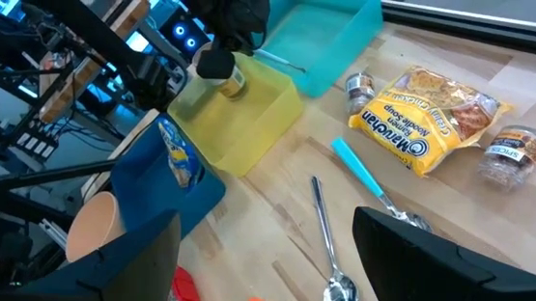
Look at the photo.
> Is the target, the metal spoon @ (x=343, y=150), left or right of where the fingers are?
My answer: right.
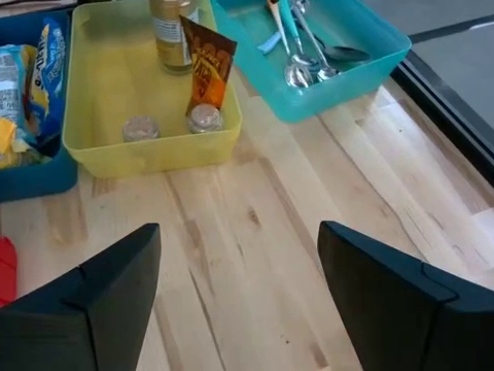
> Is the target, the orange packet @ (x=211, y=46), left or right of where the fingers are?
My answer: left.
